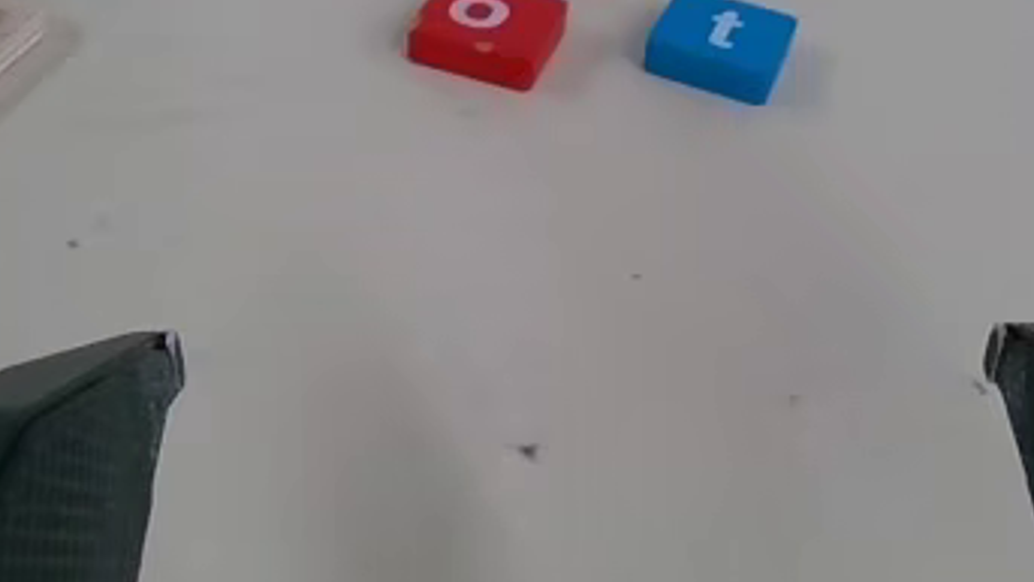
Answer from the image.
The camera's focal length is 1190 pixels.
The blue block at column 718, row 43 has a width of 3.1 cm.
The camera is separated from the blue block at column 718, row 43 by 28.1 cm.
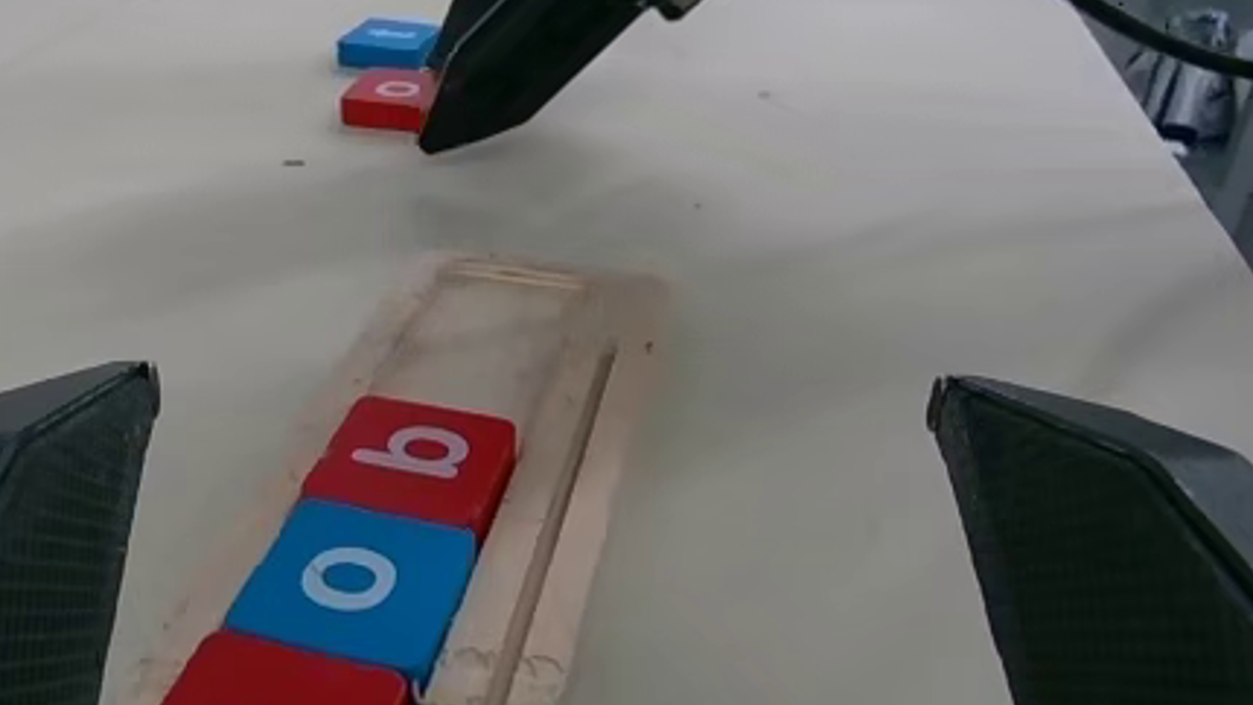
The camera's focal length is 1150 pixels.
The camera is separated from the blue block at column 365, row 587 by 18.8 cm.
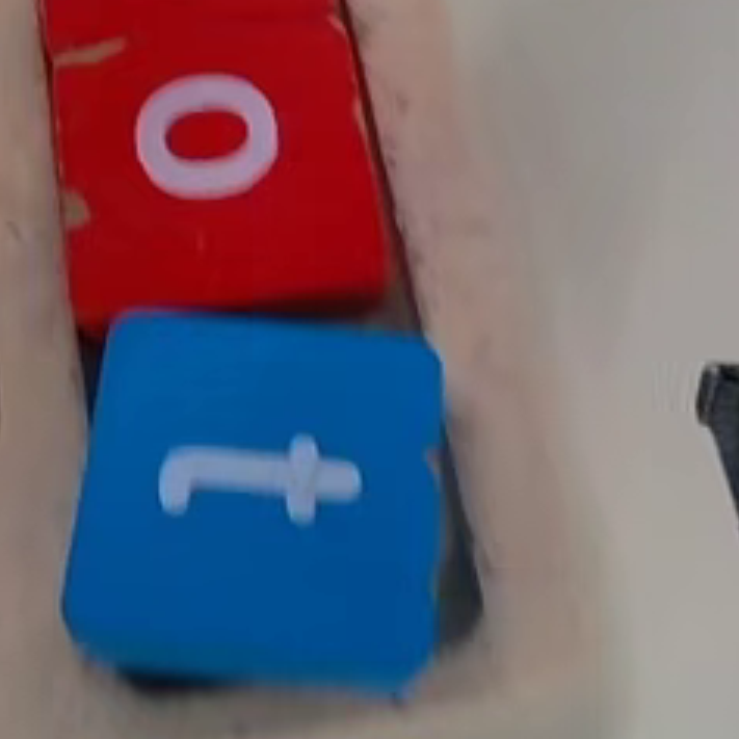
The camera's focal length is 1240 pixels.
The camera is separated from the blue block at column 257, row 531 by 9.7 cm.
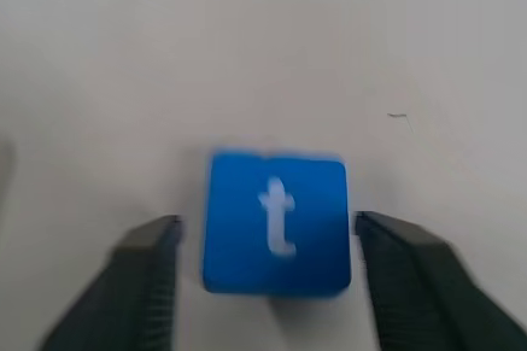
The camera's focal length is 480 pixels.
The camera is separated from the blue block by 11.1 cm.
